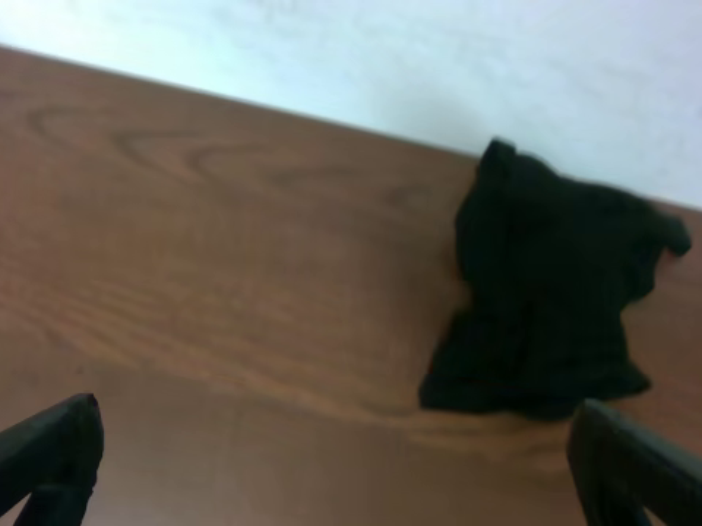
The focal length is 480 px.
Operator: Is the spot at (x=527, y=493) nearer the camera than the spot at (x=41, y=110), or is it the reverse?
Robot: spot at (x=527, y=493)
Operator: Looking at this photo, what's the depth of the spot at (x=593, y=165) in millimeters? No need to be exact. Leave out the unit.
Robot: 566
Operator: Estimate how far from the lens the spot at (x=85, y=241) is. Answer in millimeters. No need to be exact. Leave out the unit.
Robot: 487
Operator: Depth estimate for the spot at (x=555, y=136), please. Answer in millimeters. No need to be exact. Leave out the unit.
Robot: 543
Operator: Checking: how far is the spot at (x=258, y=94) from my camera right now in millimeters? No need to be exact. Leave out the unit.
Robot: 583
Operator: Find out if the spot at (x=288, y=322) is farther than 200 millimeters from the camera
Robot: yep
